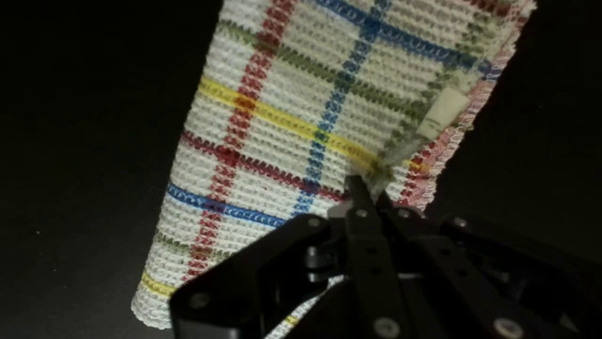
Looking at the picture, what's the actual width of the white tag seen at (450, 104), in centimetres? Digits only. 1.3
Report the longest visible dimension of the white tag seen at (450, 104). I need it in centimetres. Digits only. 2.8
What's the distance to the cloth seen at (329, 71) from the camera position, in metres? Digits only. 0.168
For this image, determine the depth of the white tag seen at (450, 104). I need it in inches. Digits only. 7.0
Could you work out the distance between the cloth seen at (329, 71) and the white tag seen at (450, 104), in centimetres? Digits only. 6.6
